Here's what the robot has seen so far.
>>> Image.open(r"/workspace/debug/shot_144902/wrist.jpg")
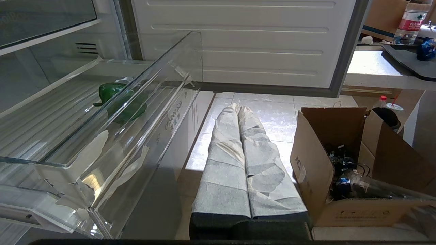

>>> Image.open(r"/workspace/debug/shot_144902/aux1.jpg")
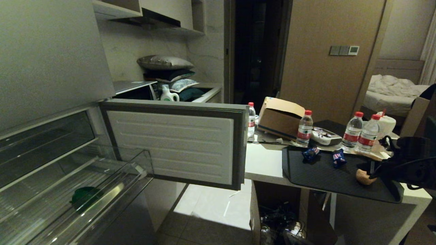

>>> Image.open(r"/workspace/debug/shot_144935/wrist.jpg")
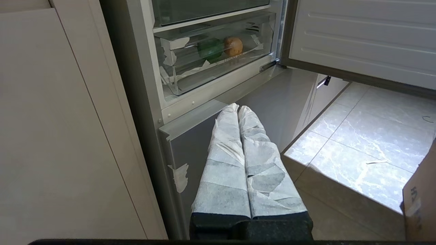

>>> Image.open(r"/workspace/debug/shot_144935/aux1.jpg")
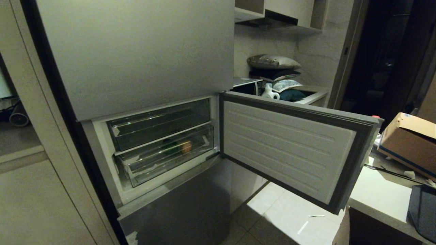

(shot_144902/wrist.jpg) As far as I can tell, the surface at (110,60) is twenty-four inches from the camera.
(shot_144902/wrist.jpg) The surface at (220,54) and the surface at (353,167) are forty-seven inches apart.
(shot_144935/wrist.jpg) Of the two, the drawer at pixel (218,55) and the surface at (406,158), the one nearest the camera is the drawer at pixel (218,55).
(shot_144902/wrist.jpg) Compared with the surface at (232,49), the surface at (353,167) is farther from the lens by thirty-one inches.
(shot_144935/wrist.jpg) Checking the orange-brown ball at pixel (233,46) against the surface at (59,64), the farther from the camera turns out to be the orange-brown ball at pixel (233,46).
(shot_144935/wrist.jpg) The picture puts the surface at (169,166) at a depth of twenty-three inches.
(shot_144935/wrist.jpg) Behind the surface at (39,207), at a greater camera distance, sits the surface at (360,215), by twenty-nine inches.
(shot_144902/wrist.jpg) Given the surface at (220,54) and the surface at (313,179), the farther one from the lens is the surface at (313,179).
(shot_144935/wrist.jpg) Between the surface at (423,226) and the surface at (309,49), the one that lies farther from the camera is the surface at (423,226).
